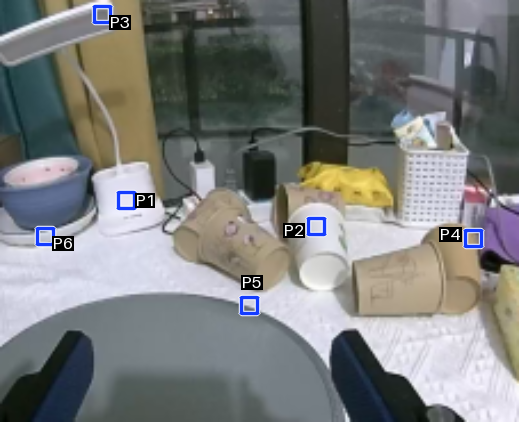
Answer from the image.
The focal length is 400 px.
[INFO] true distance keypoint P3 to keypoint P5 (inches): 14.0
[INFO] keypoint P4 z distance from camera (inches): 15.6
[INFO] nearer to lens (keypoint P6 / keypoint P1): keypoint P6
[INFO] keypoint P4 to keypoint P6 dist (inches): 21.7
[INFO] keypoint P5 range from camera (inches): 15.9
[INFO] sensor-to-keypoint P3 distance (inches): 14.9
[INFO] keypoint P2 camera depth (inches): 17.1
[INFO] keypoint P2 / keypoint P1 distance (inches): 12.0
